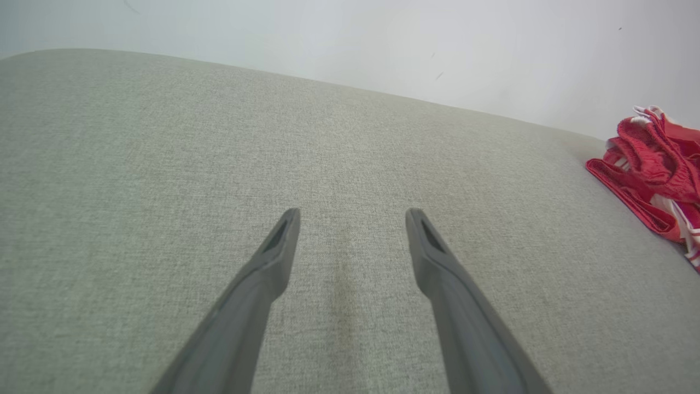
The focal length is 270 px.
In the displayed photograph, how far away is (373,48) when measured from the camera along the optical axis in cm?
50.7

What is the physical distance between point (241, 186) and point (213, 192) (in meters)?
0.017

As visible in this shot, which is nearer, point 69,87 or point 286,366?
point 286,366

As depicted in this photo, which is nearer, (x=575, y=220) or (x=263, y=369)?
(x=263, y=369)

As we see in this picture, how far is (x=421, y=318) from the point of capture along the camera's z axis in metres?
0.144

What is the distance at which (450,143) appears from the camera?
288mm

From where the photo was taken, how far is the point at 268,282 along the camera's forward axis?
77 mm

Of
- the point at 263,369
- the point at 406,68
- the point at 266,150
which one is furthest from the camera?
the point at 406,68

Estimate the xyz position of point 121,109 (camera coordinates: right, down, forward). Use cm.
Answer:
(-18.3, -6.4, 20.8)

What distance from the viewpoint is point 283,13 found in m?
0.446

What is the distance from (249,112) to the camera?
0.788 feet

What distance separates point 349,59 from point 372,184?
0.397m

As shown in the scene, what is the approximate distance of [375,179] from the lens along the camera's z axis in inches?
8.25

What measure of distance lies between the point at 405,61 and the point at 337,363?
0.547 meters

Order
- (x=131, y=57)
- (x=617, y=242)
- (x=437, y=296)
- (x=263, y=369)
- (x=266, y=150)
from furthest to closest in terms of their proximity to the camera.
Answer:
(x=131, y=57), (x=617, y=242), (x=266, y=150), (x=263, y=369), (x=437, y=296)

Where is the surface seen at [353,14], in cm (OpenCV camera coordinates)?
(0.9, -30.8, 46.4)

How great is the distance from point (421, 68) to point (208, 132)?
1.566ft

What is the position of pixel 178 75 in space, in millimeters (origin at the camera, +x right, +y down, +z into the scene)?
(-178, -119, 272)

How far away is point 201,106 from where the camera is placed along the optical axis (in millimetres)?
232

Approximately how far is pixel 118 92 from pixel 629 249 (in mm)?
486

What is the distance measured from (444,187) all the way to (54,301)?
0.245 meters

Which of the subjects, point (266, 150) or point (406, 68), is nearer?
point (266, 150)

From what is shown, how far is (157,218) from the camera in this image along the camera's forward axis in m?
0.147
